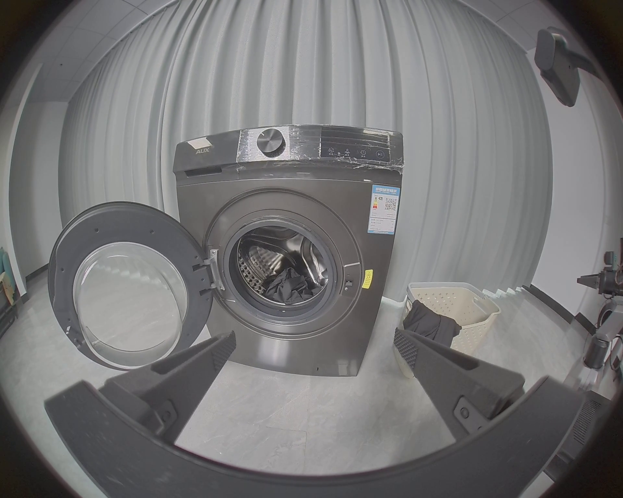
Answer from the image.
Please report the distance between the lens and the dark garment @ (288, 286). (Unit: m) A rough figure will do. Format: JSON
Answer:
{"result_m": 0.57}
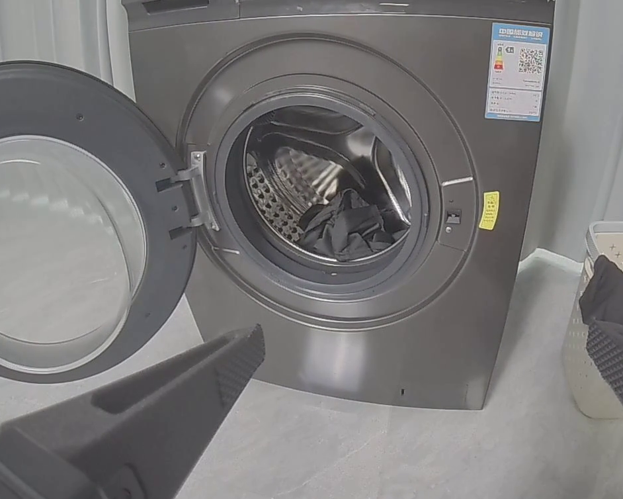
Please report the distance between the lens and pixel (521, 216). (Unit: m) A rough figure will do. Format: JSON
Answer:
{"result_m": 0.38}
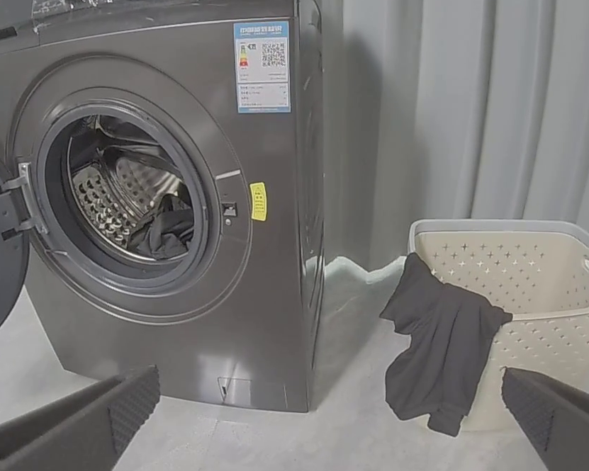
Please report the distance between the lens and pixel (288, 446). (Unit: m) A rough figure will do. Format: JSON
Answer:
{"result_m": 0.68}
